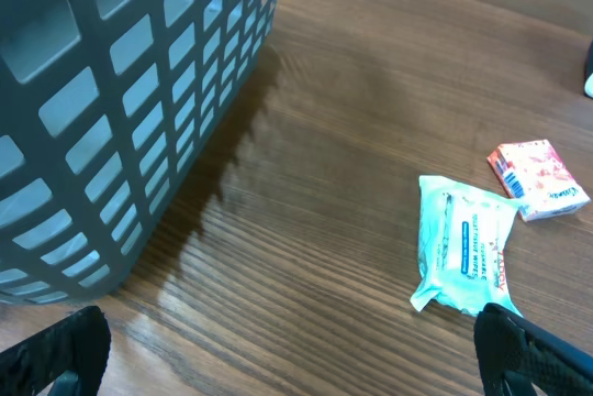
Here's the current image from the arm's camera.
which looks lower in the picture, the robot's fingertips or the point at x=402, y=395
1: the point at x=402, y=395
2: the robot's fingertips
1

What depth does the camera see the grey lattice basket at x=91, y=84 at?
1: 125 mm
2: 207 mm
1

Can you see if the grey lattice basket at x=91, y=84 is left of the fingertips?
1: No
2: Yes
2

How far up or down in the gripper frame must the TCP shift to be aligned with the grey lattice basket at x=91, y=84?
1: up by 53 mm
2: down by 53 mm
1

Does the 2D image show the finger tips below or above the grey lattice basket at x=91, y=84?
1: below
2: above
1

